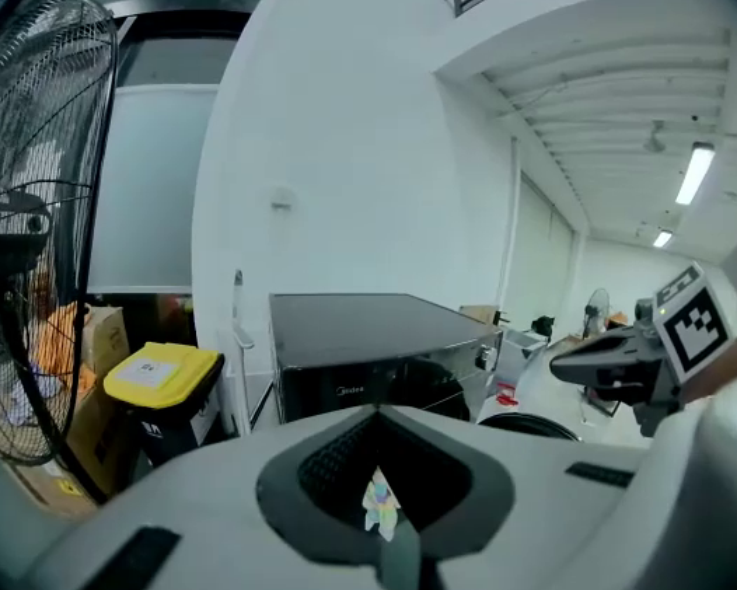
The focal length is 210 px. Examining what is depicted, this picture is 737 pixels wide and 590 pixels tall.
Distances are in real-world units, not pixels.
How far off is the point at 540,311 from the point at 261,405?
4094 mm

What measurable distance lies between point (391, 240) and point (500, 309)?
4.680 feet

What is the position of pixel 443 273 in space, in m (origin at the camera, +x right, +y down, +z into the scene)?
(0.517, -0.147, 1.411)

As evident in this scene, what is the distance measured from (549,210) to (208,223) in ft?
13.23

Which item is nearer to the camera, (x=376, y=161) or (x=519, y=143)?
(x=376, y=161)

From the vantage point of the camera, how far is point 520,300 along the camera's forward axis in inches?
97.80

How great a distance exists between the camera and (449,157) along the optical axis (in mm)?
1226

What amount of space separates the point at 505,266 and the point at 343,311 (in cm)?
182.6

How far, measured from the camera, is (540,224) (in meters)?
2.42

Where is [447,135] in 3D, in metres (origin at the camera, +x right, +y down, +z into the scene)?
(0.524, -1.077, 1.181)

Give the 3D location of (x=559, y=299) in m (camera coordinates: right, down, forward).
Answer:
(4.084, 0.065, 3.600)

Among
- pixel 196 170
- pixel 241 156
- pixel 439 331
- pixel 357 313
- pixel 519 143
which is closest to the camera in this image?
pixel 439 331

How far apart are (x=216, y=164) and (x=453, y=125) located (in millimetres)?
1451

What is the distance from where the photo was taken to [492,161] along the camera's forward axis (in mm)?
1453

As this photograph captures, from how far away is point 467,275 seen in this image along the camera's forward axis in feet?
5.08

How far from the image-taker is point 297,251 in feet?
3.08

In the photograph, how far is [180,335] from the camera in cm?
119.6

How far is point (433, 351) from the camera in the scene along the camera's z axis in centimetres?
38.4

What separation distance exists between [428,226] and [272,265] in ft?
3.02

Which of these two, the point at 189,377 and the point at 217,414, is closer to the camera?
the point at 189,377

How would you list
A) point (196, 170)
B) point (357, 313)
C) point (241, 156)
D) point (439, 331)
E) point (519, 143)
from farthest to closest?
point (519, 143)
point (196, 170)
point (241, 156)
point (357, 313)
point (439, 331)

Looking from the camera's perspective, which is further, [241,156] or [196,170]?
[196,170]

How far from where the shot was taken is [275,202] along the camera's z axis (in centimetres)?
84.7
